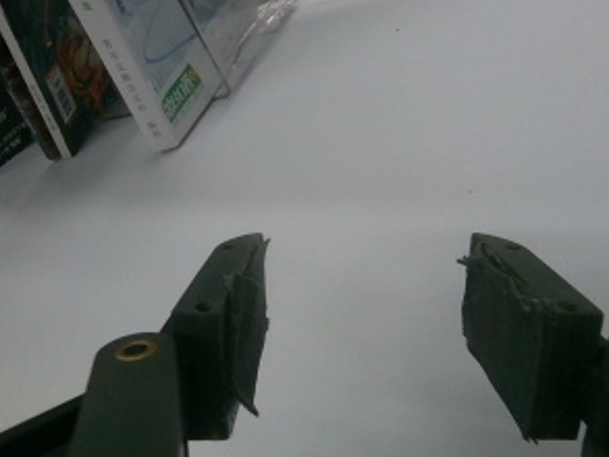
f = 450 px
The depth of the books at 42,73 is 30.2 cm.
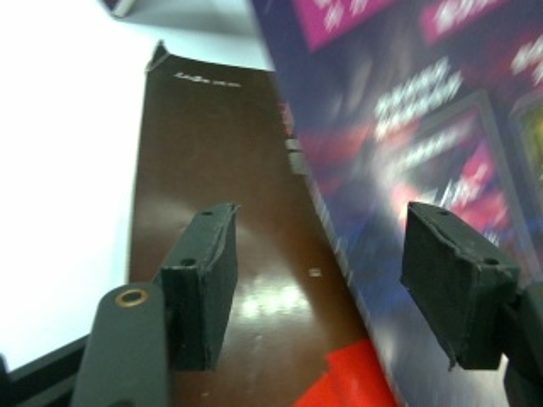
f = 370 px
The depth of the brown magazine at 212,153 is 16.5 cm.
